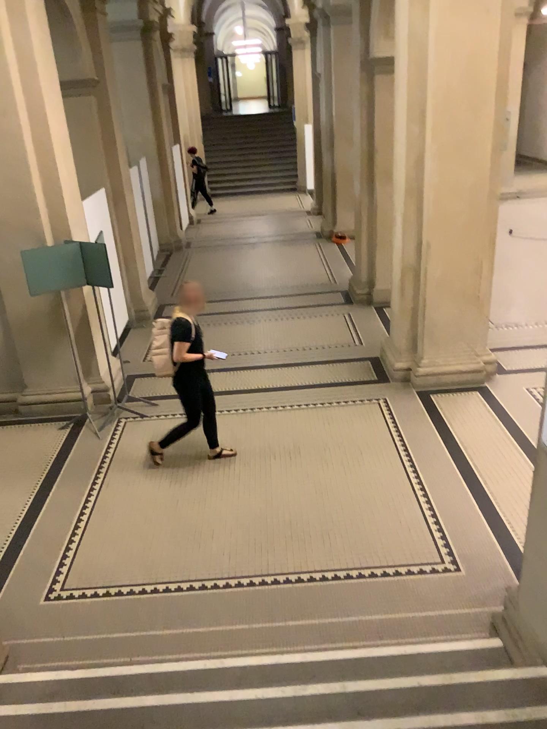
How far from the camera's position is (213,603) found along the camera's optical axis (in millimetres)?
3840

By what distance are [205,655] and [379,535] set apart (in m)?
1.53

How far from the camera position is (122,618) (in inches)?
148

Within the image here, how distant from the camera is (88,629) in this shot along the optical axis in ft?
12.2

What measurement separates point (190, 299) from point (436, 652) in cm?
299

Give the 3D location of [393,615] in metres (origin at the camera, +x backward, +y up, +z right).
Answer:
(-3.65, -1.56, 0.73)

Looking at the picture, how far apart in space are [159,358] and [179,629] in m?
2.02

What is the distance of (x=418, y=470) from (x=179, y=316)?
2314 millimetres

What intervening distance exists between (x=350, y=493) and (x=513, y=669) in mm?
1944

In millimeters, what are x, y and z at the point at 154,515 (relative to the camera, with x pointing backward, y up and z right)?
(-4660, -1223, -911)

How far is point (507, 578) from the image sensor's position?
3861 mm

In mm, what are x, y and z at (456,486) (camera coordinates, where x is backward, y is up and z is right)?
(-4754, -1024, 1440)

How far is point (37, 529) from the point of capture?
180 inches

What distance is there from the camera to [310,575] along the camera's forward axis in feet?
13.2

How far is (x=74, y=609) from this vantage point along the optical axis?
385 cm

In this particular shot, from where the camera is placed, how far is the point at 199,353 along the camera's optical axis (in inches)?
190

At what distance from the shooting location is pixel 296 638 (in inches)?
137
